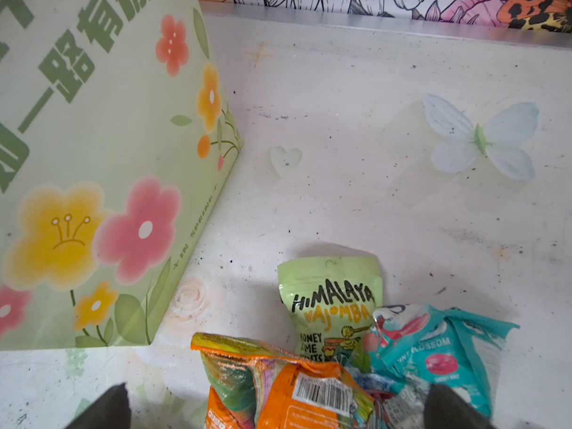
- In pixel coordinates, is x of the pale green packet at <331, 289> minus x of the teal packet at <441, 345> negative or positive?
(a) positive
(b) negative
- b
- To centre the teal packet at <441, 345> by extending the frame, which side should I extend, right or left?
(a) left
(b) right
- b
